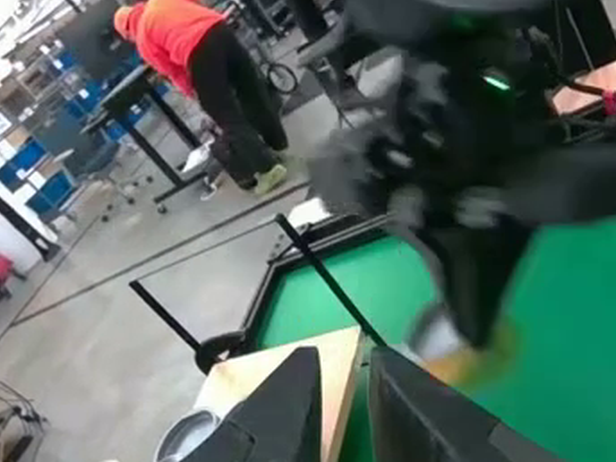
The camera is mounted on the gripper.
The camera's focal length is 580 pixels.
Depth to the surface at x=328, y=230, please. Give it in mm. Close to 787 mm.
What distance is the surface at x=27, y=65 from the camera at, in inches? Approximately 217.9 in.
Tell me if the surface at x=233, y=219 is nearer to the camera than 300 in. yep
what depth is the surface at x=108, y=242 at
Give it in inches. 202.9 in.
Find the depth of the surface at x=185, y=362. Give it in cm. Roughly 267.1 cm from the viewpoint.
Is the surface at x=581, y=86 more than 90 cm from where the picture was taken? nope
